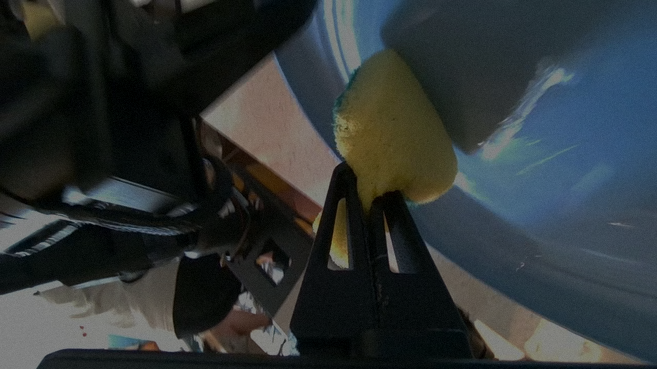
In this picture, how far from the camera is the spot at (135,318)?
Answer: about 93.0 cm
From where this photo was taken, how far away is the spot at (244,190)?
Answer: about 50.7 cm
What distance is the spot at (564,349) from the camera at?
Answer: about 24.7 cm
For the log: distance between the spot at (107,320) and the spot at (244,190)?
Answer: about 76.8 cm
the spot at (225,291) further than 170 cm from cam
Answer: no
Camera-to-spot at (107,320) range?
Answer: about 94.4 cm
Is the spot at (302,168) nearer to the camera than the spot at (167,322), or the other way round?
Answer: the spot at (302,168)
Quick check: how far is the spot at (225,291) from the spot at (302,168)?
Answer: about 79.5 cm
